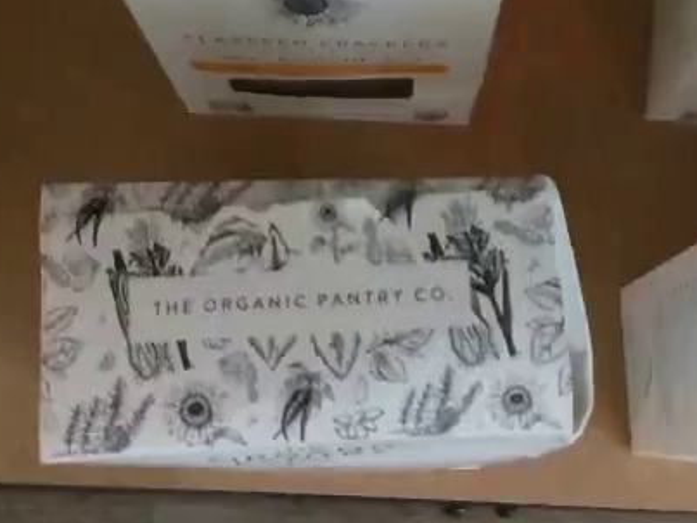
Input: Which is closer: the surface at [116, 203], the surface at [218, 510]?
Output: Looks like the surface at [116, 203].
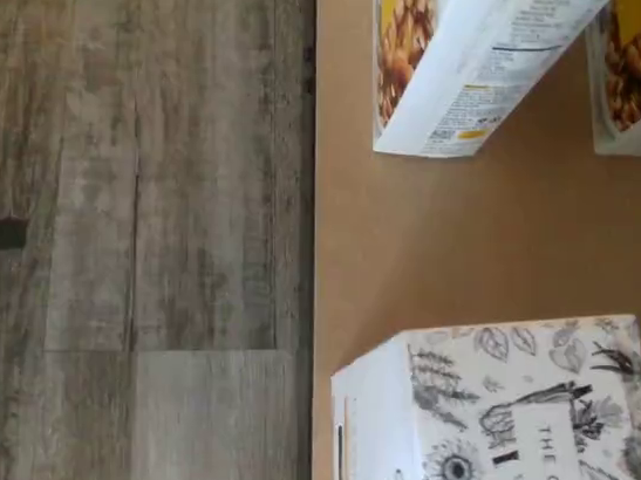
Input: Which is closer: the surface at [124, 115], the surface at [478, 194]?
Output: Looks like the surface at [478, 194].
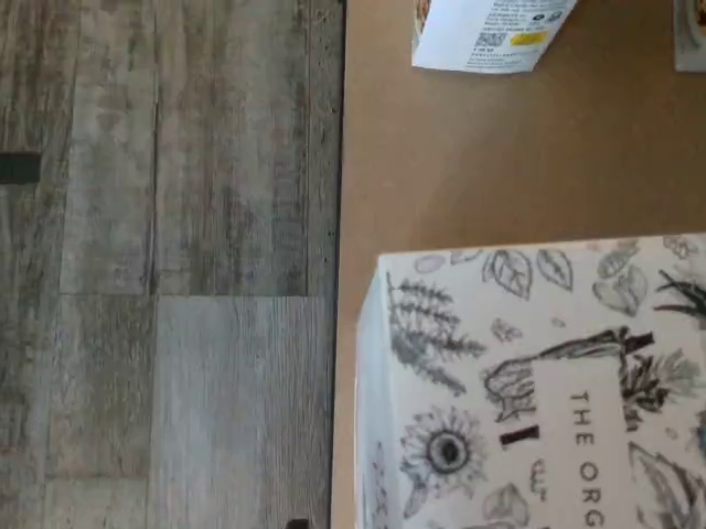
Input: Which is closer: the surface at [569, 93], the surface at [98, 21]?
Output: Looks like the surface at [569, 93].
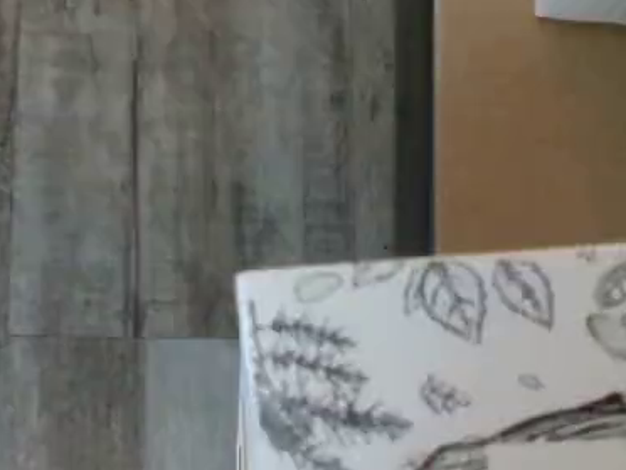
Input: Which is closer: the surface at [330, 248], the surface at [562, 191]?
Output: Looks like the surface at [562, 191].
